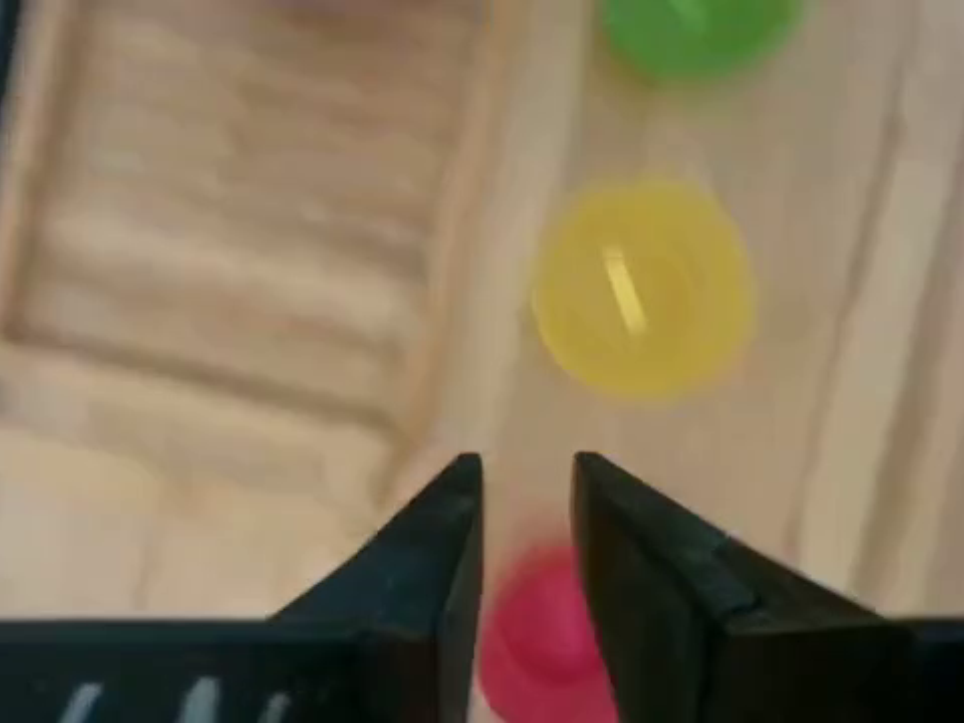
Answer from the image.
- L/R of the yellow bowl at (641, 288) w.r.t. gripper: right
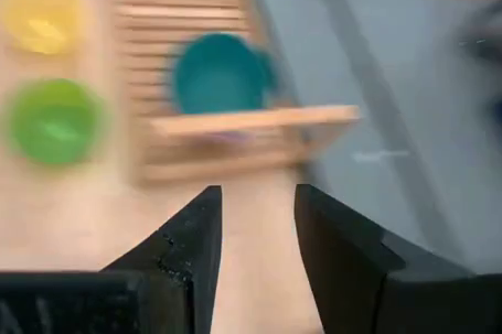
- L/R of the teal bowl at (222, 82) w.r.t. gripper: left
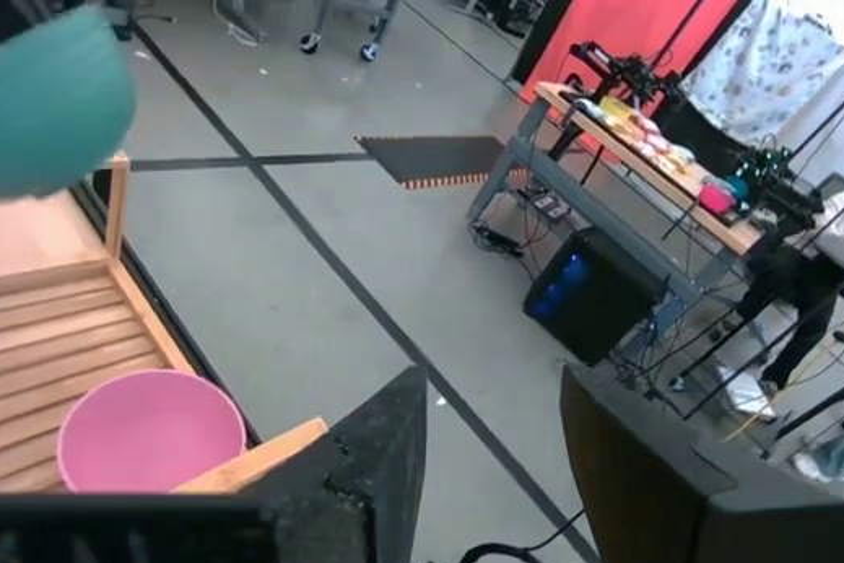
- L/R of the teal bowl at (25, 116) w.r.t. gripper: left
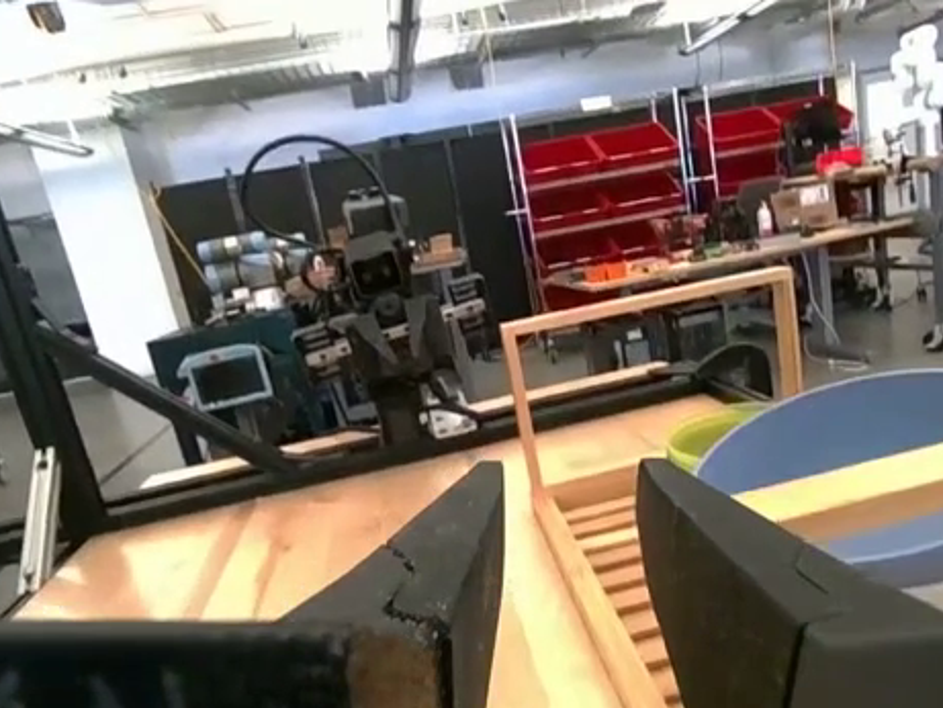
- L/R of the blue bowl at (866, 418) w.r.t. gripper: right
